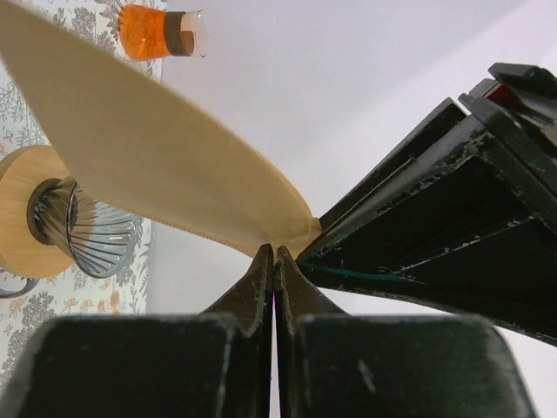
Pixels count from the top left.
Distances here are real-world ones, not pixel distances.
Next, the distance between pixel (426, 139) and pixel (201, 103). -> 64.8 cm
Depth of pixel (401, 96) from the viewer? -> 67.0 cm
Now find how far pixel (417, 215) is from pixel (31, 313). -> 49.3 cm
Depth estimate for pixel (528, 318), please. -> 10.4 cm
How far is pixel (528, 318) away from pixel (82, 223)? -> 36.0 cm
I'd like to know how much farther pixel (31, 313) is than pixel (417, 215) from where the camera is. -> 31.8 cm
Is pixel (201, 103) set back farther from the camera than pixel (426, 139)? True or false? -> true
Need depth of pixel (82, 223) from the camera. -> 33.9 cm
